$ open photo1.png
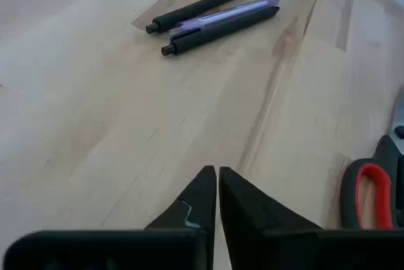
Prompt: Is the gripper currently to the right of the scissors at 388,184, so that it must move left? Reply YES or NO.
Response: NO

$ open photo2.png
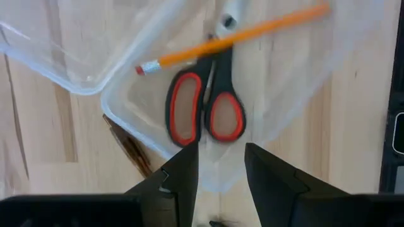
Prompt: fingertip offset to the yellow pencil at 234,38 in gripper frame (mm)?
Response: Expressed in the hand's own frame, the displacement to the yellow pencil at 234,38 is 17 millimetres right, 58 millimetres up and 106 millimetres forward.

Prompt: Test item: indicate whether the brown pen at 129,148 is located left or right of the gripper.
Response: To reach the brown pen at 129,148, the hand has to go left.

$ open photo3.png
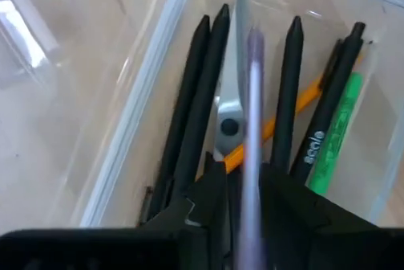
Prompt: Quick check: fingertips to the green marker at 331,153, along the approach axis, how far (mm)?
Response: The forward distance from the fingertips along the gripper's pointing direction to the green marker at 331,153 is 36 millimetres.

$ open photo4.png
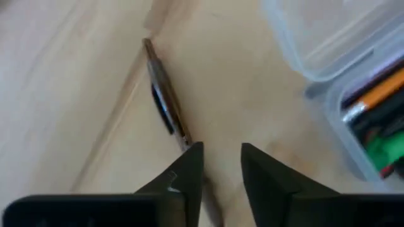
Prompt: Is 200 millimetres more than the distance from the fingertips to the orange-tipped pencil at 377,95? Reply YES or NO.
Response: YES

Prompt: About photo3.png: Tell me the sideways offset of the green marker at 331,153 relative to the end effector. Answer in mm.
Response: The side-to-side move that centers the gripper on the green marker at 331,153 is 53 millimetres right.

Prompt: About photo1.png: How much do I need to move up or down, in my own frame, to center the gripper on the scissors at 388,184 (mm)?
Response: On the wrist cam picture, the scissors at 388,184 are away from where the fingers aim, vertically, by 29 millimetres down.

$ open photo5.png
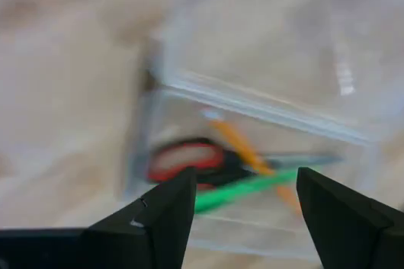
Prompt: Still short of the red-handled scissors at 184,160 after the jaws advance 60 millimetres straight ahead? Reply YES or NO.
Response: YES

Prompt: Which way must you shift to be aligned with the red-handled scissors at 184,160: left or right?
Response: Relative to my fingers, the red-handled scissors at 184,160 are on my left.

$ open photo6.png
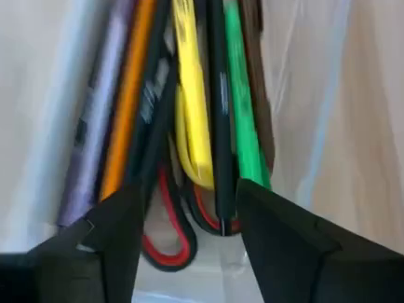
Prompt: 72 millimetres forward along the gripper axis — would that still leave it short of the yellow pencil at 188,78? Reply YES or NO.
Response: NO

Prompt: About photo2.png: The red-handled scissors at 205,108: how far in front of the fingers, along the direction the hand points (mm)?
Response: Counting only the direction the gripper points, the red-handled scissors at 205,108 are ahead of the jaw tips by 88 millimetres.

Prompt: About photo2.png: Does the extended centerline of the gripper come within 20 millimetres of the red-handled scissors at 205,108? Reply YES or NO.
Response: YES

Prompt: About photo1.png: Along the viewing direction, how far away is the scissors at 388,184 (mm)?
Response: The distance between the camera and the scissors at 388,184 comes out to 157 millimetres.

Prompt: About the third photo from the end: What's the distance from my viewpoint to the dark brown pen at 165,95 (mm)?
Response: The dark brown pen at 165,95 appears at a camera distance of 134 millimetres.

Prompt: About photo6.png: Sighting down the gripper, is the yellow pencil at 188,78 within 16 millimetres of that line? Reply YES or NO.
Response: NO

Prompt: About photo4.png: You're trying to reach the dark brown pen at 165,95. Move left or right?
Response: To grasp the dark brown pen at 165,95, the jaws have to slide left.

